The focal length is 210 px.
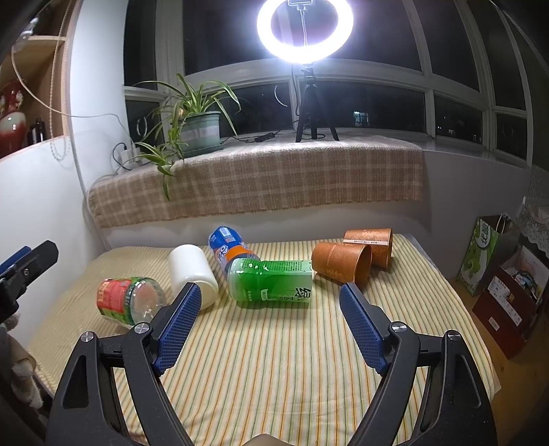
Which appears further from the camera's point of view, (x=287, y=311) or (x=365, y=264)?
(x=365, y=264)

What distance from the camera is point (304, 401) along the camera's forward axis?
0.162 m

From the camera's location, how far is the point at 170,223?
19.43 inches

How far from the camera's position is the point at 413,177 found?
1.281 ft

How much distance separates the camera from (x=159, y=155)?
371 millimetres

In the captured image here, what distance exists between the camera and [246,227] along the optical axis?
482mm

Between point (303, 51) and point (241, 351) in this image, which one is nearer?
point (241, 351)

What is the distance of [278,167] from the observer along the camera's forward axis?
0.413 m

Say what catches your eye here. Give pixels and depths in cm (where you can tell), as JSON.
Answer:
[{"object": "plaid-covered sill", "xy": [257, 178], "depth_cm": 42.6}, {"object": "red-labelled bottle", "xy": [128, 300], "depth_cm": 21.3}, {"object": "potted plant", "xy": [199, 132], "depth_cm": 49.6}, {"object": "green bottle", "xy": [270, 281], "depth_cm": 27.3}, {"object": "ring light", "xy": [305, 31]}]

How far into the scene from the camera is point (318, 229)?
1.555 feet

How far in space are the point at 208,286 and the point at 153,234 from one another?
33.0cm

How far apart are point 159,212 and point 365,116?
114.5 cm

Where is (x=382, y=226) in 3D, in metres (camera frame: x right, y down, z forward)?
(0.270, -0.004, 0.462)

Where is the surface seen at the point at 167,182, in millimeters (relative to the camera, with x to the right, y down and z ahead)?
(-236, -106, 437)

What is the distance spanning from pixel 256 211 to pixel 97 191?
0.478 meters

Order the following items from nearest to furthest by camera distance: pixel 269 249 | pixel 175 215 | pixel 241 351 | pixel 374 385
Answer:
pixel 374 385
pixel 241 351
pixel 269 249
pixel 175 215

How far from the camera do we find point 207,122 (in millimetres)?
497

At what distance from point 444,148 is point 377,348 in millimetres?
1514
